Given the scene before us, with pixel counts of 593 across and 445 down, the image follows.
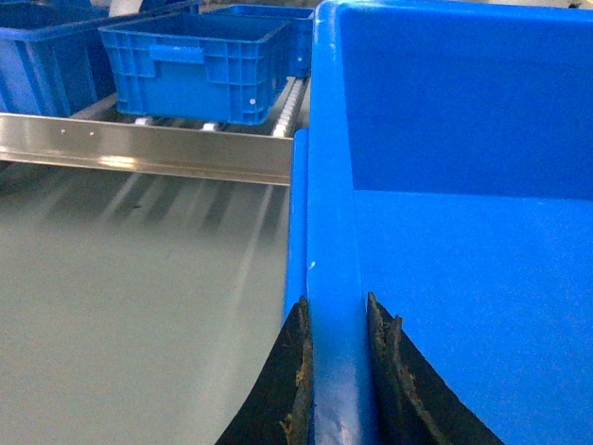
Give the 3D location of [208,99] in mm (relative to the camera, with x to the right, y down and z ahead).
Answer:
(-173, -244, 763)

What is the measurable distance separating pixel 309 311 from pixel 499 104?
24.5 cm

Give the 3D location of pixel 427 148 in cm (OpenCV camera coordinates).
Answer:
(10.4, -5.9, 30.3)

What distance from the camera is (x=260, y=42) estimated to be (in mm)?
703

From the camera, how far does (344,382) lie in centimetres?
8.2

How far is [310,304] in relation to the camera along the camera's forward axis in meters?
0.09

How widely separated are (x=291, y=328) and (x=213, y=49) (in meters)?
0.73

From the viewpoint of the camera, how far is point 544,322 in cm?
26.6

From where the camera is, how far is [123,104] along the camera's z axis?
78.5 cm

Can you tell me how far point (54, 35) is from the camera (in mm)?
679

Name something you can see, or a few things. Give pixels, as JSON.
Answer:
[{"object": "metal flow-rack shelf", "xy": [145, 149]}, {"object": "plain grey sealed floor", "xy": [126, 310]}]

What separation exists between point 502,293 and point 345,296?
0.24 m

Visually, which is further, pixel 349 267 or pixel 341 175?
pixel 341 175

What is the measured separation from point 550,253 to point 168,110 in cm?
71.4

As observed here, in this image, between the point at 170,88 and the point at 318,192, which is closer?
the point at 318,192

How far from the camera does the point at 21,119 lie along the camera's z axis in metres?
0.72

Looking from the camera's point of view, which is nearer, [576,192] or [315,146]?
[315,146]

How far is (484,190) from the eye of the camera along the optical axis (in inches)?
13.25
